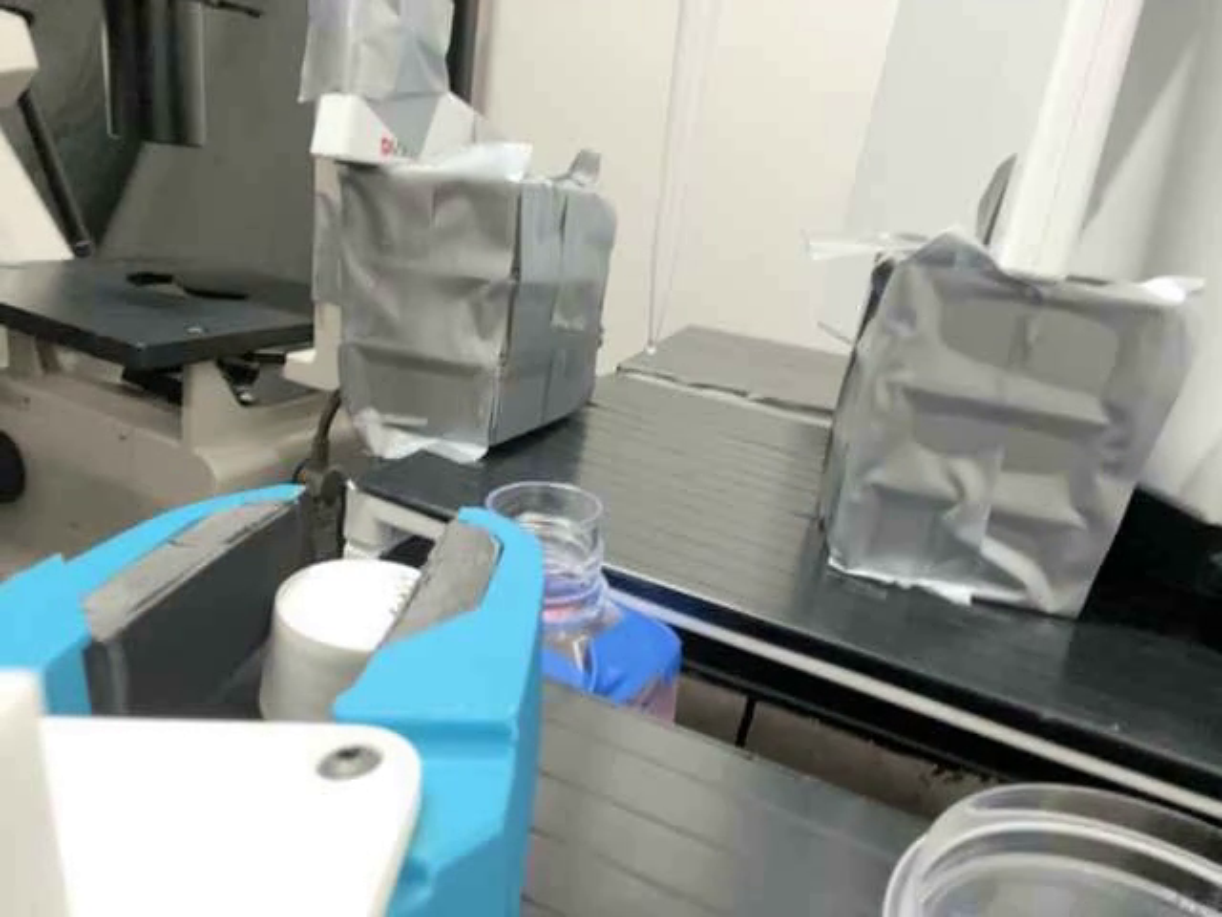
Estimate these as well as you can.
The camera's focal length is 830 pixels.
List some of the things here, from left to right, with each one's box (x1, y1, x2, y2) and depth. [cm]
1. gray wrapped box: [315, 155, 615, 457]; 35.2 cm
2. gray wrapped box: [821, 235, 1190, 615]; 28.5 cm
3. clear plastic container: [884, 785, 1222, 917]; 16.3 cm

